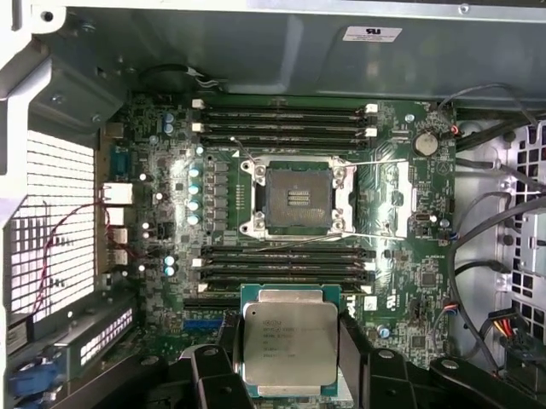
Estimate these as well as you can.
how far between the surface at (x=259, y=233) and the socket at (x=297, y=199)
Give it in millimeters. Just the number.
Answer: 45
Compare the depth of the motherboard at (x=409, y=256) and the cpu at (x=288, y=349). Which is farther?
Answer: motherboard
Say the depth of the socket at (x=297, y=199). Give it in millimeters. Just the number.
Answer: 302
